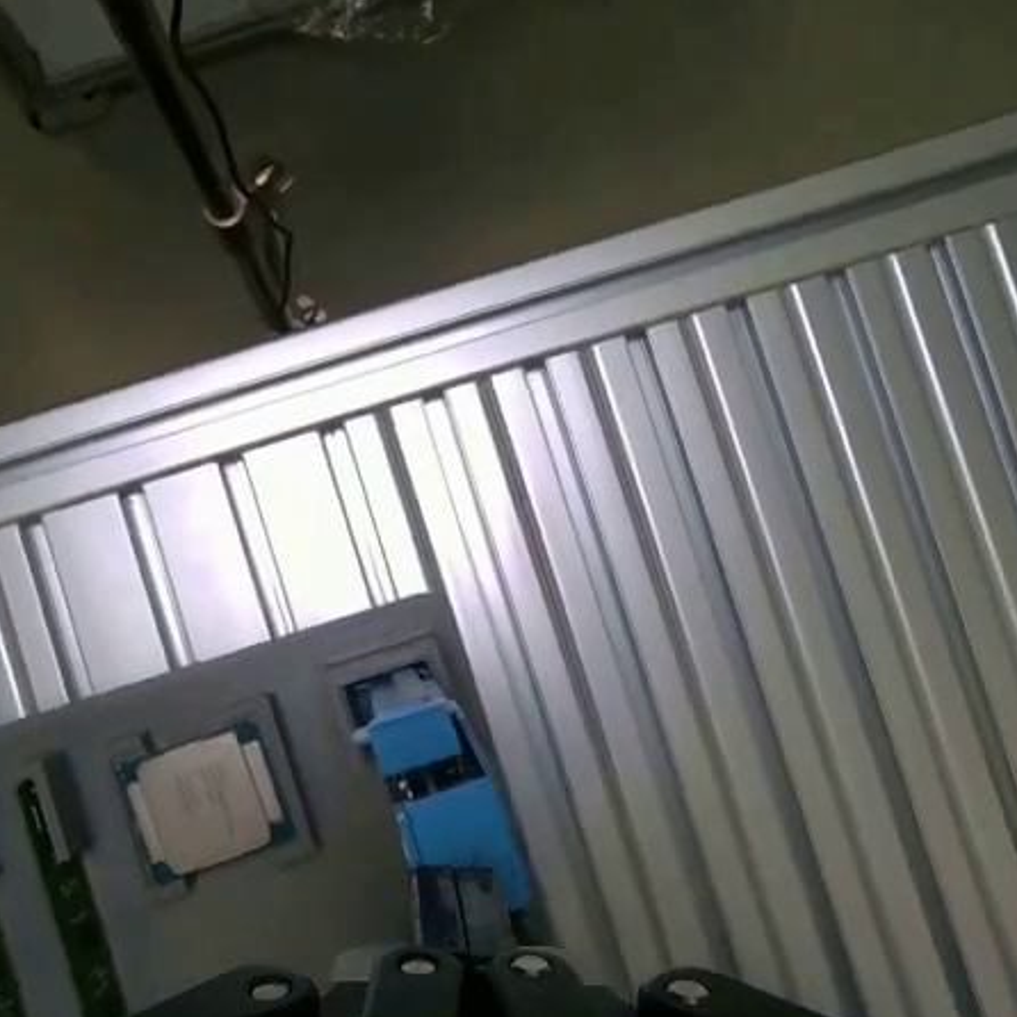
Operator: Stretching a string straight from the camera to each, which of the disk or the small square silver chip at (208, 806) needs more string?
Robot: the small square silver chip
Operator: If I put my fingers on the left side of the small square silver chip at (208, 806), from the camera's view, are they between the small square silver chip at (208, 806) and the disk?
Robot: no
Operator: If you stuck a marker halfway between the small square silver chip at (208, 806) and the disk, which side of the marker would the disk be on, right or left?
Robot: right
